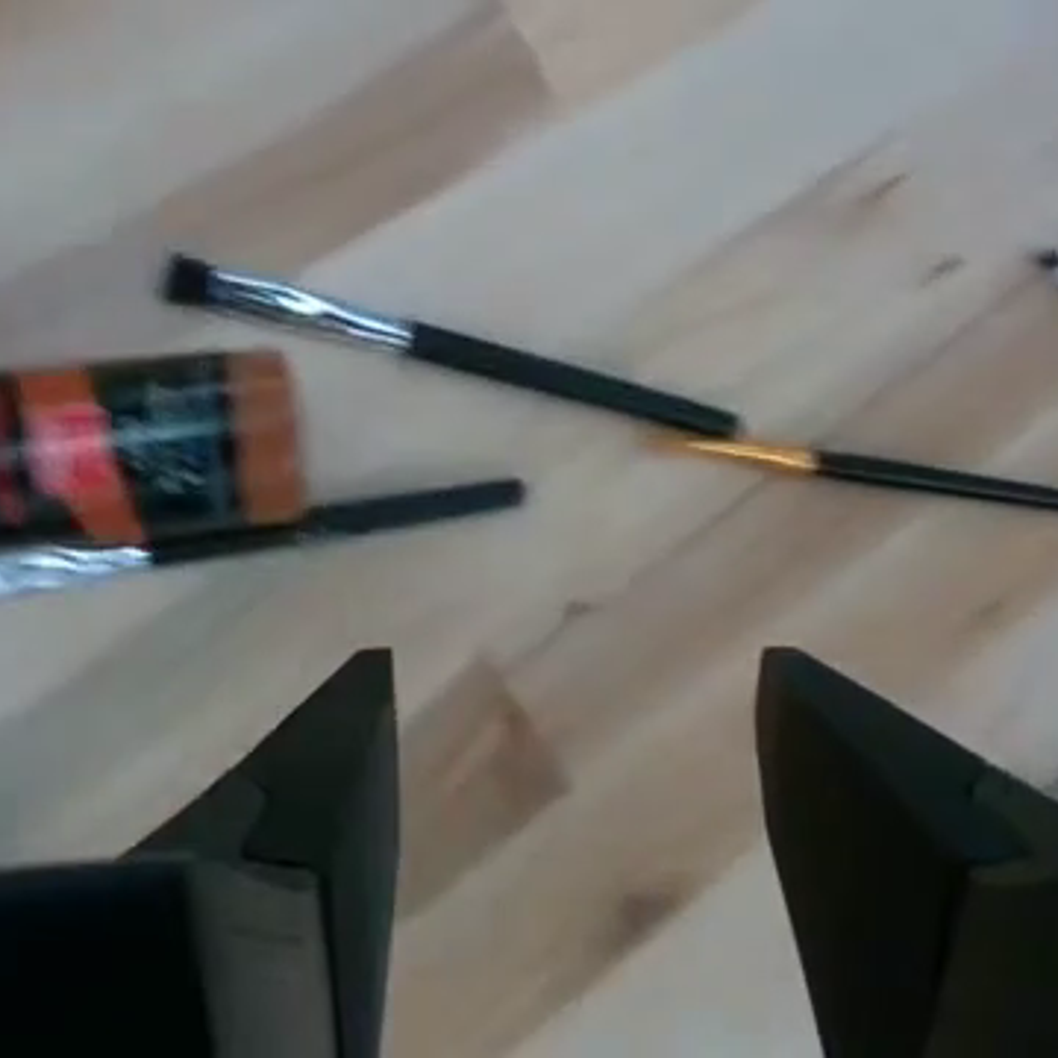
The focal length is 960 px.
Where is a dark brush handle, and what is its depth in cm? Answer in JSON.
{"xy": [451, 351], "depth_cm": 20.8}
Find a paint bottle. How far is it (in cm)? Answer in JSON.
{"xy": [119, 454], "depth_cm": 16.3}
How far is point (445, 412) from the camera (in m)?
0.21
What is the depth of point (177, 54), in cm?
19.5
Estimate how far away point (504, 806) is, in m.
0.22
